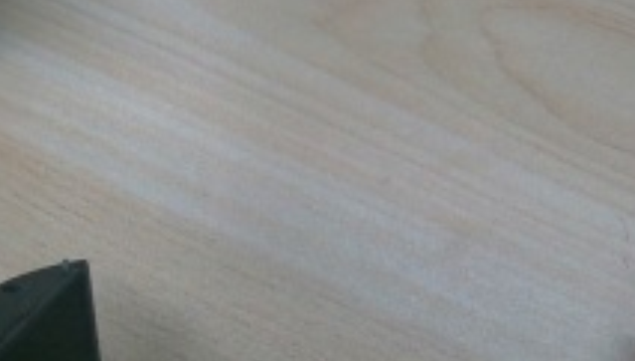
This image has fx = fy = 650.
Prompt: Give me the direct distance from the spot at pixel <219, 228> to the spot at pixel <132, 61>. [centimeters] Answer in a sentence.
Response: The segment joining the spot at pixel <219, 228> and the spot at pixel <132, 61> has a length of 4.3 cm.

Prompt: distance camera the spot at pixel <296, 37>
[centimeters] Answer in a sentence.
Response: The z-distance from the camera to the spot at pixel <296, 37> is 13.6 cm.

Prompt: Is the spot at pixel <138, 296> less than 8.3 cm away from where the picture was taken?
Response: no

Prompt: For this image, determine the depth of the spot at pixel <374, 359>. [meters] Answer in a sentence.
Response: The distance from the camera to the spot at pixel <374, 359> is 0.099 m.

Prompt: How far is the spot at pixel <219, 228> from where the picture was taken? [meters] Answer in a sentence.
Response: Seen from the camera, the spot at pixel <219, 228> lies at a depth of 0.112 m.

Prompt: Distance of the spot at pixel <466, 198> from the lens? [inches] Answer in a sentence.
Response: The z-distance from the camera to the spot at pixel <466, 198> is 4.5 in.

